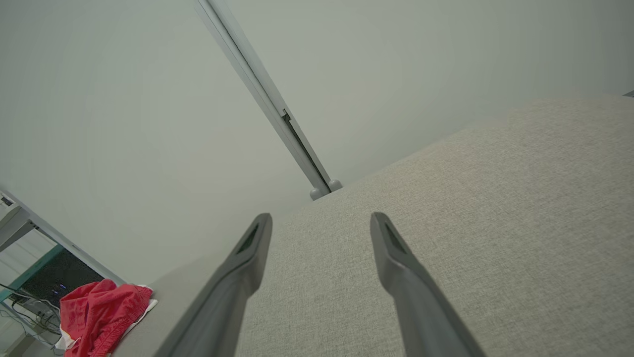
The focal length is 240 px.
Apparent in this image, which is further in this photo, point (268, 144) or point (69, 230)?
point (69, 230)

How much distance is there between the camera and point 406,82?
2.167 ft

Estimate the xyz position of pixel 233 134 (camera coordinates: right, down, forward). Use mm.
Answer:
(-254, -198, 742)

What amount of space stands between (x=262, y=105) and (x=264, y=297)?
0.559m

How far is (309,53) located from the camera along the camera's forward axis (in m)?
0.629

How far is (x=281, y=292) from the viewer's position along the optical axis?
30.2 cm

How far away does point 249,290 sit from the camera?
0.081m

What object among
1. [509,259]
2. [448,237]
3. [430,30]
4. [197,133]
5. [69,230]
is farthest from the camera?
[69,230]

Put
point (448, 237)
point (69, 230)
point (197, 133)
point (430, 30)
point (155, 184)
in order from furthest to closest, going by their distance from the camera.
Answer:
1. point (69, 230)
2. point (155, 184)
3. point (197, 133)
4. point (430, 30)
5. point (448, 237)

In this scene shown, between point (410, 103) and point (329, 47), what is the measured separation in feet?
0.893

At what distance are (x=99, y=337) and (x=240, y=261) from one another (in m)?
0.528

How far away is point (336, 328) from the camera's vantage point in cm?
22.8

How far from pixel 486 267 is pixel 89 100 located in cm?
100.8

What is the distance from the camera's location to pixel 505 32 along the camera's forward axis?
59.2 centimetres

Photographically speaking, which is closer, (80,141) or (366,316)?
(366,316)

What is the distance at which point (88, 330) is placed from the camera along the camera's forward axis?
39.7 centimetres

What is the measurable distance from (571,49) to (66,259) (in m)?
2.843

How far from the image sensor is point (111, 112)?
0.708 metres

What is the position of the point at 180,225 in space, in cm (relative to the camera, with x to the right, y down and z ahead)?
(-51.9, 9.7, 92.3)

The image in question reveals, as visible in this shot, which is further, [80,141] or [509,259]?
[80,141]

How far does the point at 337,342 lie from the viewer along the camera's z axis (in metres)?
0.217

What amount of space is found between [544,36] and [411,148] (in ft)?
1.396

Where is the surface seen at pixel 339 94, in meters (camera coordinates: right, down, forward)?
(0.062, -0.294, 0.680)
